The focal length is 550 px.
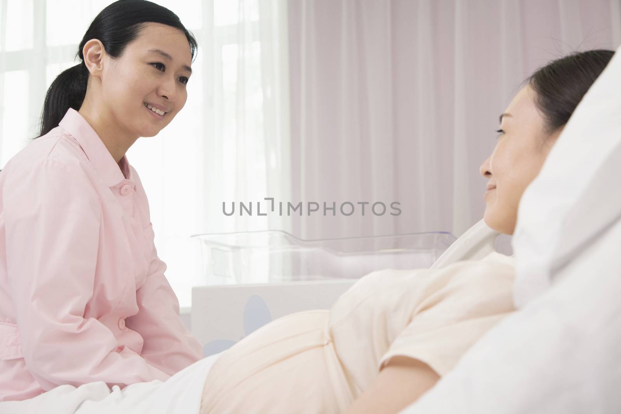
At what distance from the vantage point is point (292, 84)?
8.77 ft

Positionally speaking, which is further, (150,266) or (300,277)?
(300,277)

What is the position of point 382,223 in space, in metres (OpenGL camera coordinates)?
(0.33, -0.08, -2.56)

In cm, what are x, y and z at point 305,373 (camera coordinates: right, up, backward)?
(-1, -18, -59)

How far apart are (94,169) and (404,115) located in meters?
1.78

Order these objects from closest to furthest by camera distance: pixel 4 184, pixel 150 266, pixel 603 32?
pixel 4 184
pixel 150 266
pixel 603 32

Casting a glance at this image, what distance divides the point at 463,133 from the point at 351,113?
1.71ft

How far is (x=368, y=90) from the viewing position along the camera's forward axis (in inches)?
102

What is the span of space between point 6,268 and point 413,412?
863 mm

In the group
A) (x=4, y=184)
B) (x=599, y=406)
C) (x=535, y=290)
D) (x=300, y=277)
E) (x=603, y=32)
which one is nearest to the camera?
(x=599, y=406)

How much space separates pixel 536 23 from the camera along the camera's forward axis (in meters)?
2.50

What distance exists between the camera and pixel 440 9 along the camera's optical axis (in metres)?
2.58

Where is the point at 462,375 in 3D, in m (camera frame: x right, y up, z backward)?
(0.10, -0.11, -0.37)

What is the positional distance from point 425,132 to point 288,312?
1.32 m

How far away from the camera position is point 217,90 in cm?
272

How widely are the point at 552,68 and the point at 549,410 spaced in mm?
543

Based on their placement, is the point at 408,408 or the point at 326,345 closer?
the point at 408,408

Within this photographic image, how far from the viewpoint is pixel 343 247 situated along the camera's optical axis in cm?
180

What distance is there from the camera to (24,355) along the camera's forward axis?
90cm

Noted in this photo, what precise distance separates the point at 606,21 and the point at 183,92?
2.03 m

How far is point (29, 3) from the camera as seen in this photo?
2973 millimetres

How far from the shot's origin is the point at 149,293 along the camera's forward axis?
1184 millimetres

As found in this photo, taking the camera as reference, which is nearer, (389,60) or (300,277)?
(300,277)
